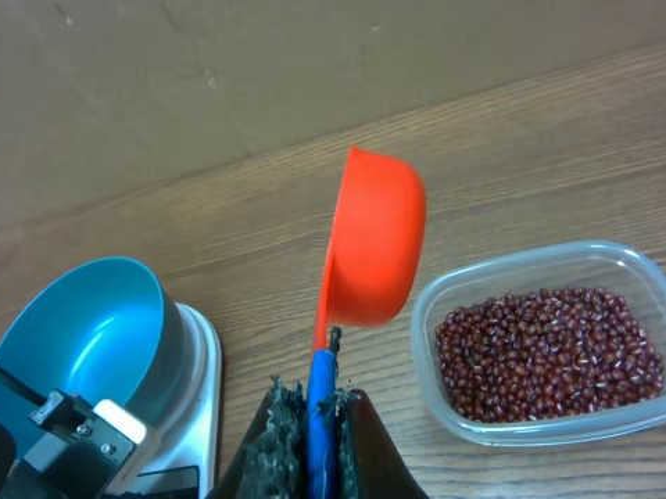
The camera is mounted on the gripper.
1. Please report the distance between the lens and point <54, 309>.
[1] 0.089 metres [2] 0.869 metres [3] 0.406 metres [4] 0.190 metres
3
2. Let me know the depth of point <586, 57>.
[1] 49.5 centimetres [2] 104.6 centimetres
1
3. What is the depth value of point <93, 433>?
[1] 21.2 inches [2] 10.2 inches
2
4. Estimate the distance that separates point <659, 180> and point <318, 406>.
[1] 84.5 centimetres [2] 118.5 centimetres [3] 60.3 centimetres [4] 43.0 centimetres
4
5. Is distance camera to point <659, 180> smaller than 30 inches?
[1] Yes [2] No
1
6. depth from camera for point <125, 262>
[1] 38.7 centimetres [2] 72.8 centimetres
1
